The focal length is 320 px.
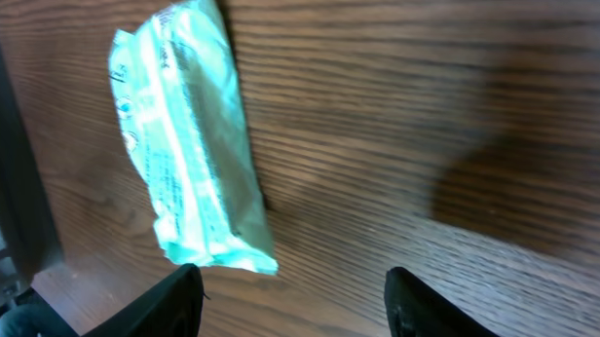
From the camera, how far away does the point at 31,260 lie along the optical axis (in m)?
0.34

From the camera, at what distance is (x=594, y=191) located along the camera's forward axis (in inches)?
3.40

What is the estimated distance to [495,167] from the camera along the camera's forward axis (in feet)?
0.32

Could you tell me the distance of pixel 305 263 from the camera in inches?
6.05

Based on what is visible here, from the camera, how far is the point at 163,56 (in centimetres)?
13.1

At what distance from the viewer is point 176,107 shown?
0.438 feet

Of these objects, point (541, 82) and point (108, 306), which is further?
point (108, 306)

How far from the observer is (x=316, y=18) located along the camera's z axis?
116 mm

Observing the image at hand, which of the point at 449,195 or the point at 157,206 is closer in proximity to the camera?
the point at 449,195

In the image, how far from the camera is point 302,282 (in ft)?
0.52

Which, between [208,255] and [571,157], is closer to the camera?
[571,157]

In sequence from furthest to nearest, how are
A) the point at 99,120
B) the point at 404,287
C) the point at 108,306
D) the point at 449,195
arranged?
the point at 108,306
the point at 99,120
the point at 449,195
the point at 404,287

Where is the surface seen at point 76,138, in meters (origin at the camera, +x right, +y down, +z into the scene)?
(-0.188, -0.025, 0.260)

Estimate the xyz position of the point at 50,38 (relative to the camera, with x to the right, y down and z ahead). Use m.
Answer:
(-0.191, -0.099, 0.236)

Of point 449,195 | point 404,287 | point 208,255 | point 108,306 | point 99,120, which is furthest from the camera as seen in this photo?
point 108,306

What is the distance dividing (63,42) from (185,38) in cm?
16.6

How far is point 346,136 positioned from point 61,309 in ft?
1.75

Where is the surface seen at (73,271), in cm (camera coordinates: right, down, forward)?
(-26.7, 12.1, 36.6)

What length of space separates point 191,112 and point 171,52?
0.083 feet

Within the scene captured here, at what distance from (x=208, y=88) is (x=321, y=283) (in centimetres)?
10.4

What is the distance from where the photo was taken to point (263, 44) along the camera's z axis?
0.431 feet

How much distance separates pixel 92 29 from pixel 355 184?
199mm

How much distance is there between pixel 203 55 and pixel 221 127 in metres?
0.03
